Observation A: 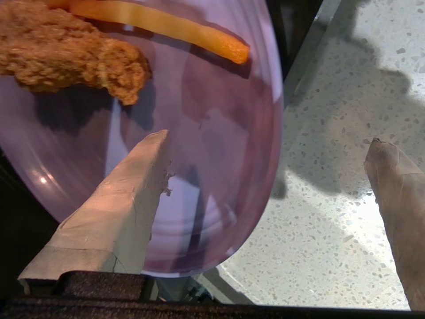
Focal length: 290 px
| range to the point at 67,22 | 137 millimeters |
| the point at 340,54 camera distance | 151 millimeters |
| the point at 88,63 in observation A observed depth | 140 millimeters |
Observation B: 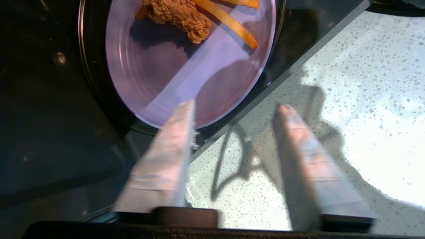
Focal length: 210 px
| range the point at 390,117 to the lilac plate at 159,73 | 247 millimeters |
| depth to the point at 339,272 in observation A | 203 millimeters |
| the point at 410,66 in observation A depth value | 136 millimeters |
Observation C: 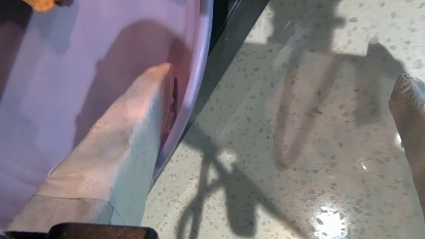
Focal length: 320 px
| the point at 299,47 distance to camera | 167 millimeters |
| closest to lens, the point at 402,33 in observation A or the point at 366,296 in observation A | The point at 402,33 in observation A |
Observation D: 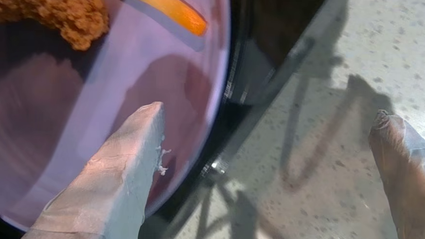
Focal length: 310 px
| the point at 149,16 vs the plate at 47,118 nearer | The point at 149,16 |
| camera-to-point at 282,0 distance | 139 millimeters |
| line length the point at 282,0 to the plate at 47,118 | 148 millimeters |
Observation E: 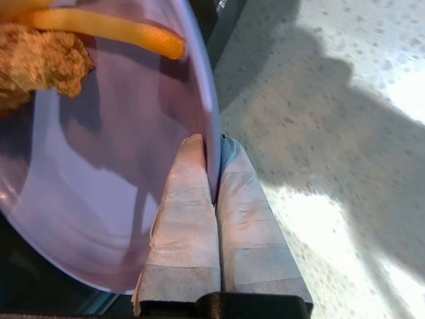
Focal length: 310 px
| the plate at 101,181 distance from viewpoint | 186 millimeters |
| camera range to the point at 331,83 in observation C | 164 millimeters |
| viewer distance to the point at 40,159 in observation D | 193 millimeters |
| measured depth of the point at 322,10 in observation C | 158 millimeters |
